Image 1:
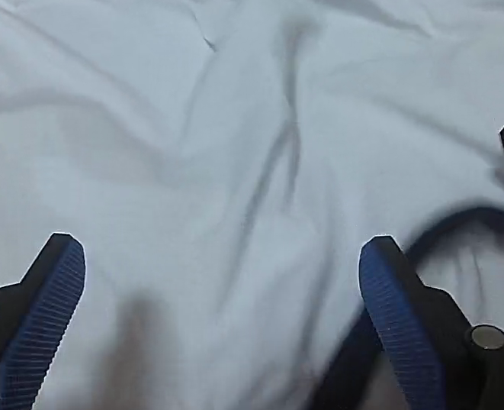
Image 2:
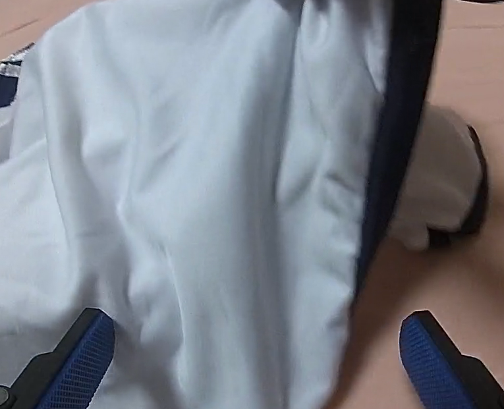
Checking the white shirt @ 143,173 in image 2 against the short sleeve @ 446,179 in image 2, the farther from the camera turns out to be the short sleeve.
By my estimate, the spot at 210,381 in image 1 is 0.144 m from the camera.
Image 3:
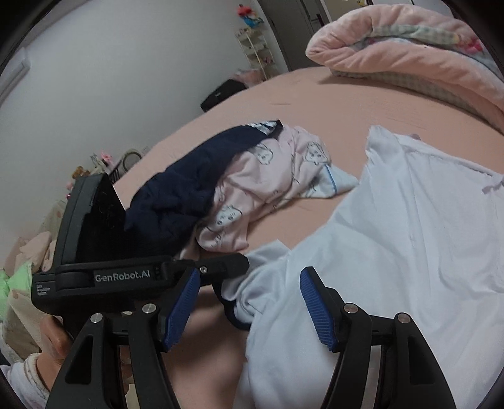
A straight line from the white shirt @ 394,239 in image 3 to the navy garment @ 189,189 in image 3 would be 0.220 m long.
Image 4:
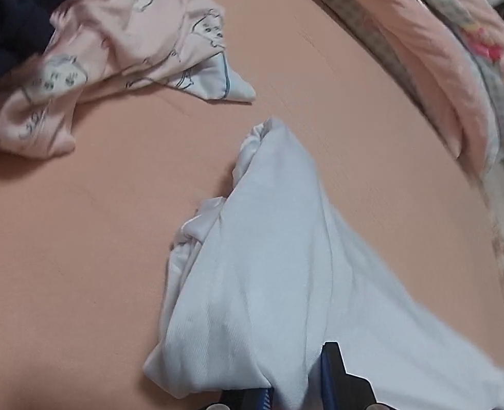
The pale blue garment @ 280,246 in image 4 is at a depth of 0.125 m.
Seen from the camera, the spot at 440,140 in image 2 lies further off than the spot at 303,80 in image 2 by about 0.042 m.
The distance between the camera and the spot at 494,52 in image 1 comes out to 0.199 m.
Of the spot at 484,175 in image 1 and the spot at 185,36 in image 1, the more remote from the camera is the spot at 185,36 in image 1.
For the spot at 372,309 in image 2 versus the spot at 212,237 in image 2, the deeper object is the spot at 372,309 in image 2.
